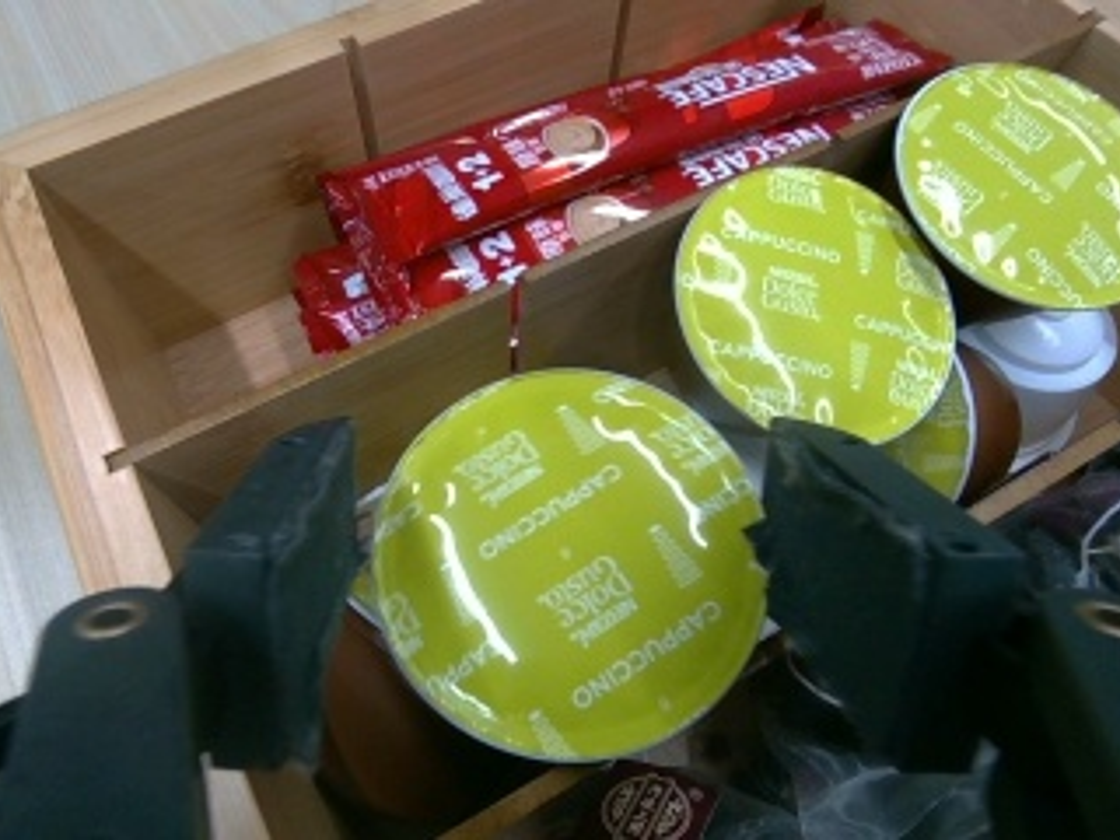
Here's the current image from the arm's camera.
How wide does the lid at [572, 579] measure, in metres? My estimate is 0.045m.
Work out how far the box is from the camera's viewpoint. (in metres) Somewhere near 0.163m.
How far into the scene is the lid at [572, 579], counting from the camera, in metres? The lid at [572, 579] sits about 0.098m away.
